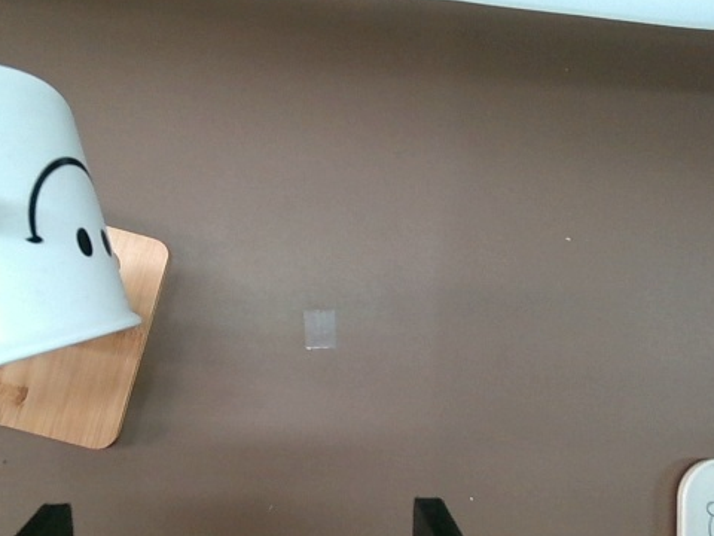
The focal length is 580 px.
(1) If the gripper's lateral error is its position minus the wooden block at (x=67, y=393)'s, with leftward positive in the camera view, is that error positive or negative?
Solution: negative
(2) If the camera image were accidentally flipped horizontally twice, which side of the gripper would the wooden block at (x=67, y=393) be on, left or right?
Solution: left
